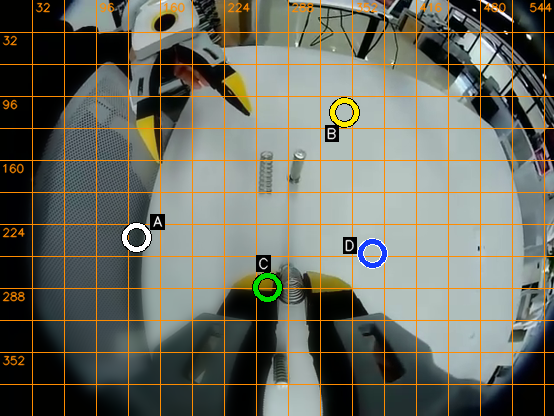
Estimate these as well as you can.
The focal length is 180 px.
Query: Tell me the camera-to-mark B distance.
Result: 28.7 cm
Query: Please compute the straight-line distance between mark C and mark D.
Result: 16.5 cm
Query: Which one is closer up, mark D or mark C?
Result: Mark C
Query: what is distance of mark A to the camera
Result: 20.4 cm
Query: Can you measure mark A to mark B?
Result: 39.8 cm
